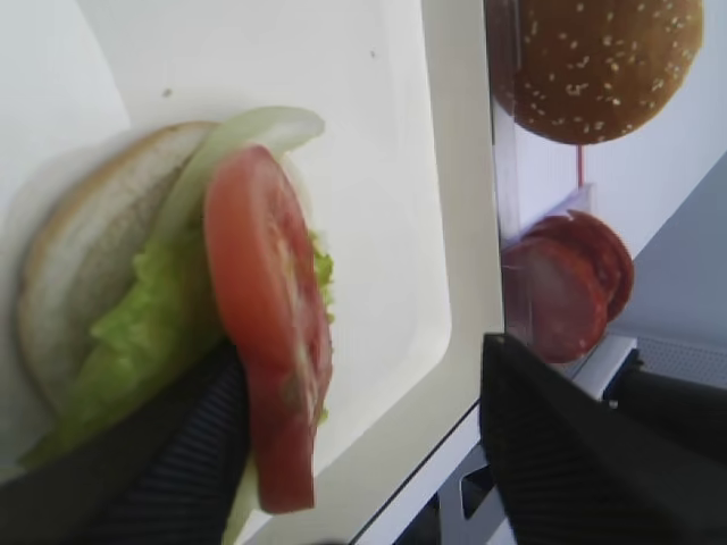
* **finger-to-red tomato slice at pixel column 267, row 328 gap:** 2.8 cm
